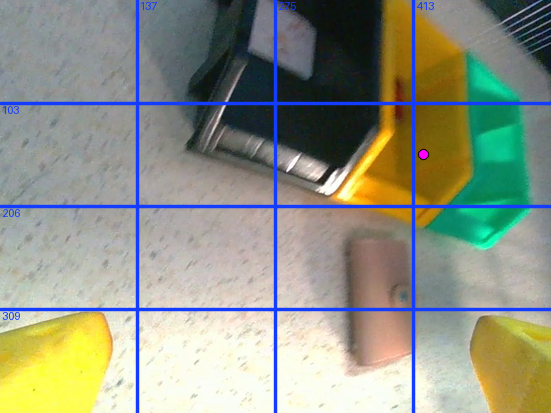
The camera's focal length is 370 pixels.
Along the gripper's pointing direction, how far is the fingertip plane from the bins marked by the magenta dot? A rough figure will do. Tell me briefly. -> About 279 mm along the axis.
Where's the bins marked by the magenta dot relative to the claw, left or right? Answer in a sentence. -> I'd say right.
